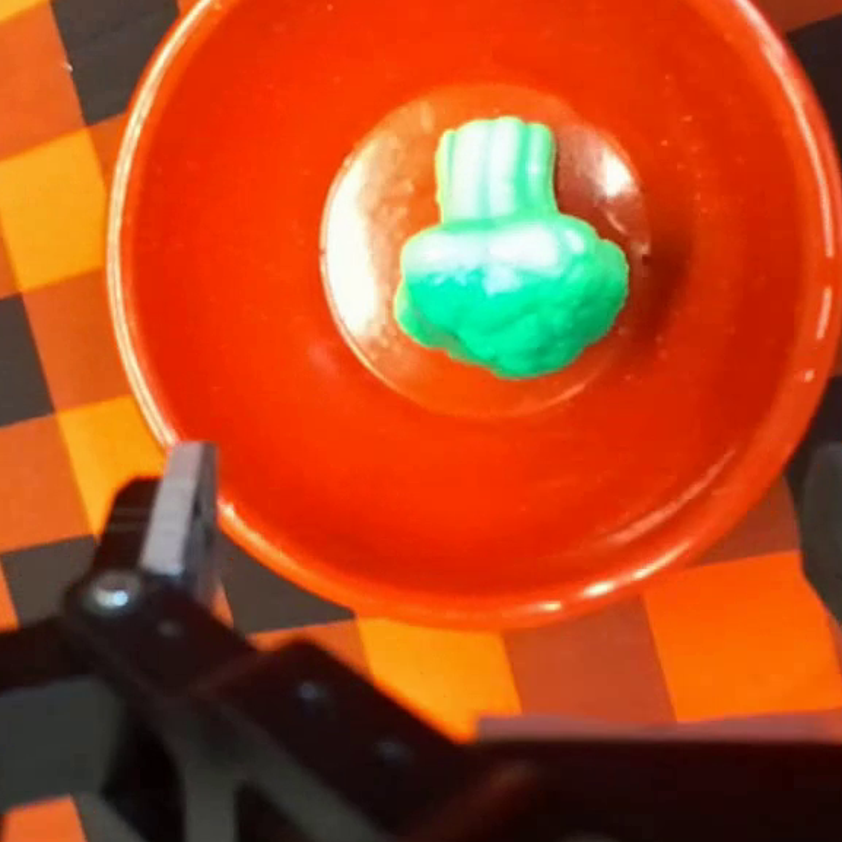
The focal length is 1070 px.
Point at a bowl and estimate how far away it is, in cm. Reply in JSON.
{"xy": [245, 69], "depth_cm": 25.2}
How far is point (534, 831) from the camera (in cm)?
7.6
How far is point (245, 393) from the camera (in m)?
0.275
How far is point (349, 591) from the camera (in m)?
0.254
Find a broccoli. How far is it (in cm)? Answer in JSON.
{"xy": [508, 259], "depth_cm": 23.8}
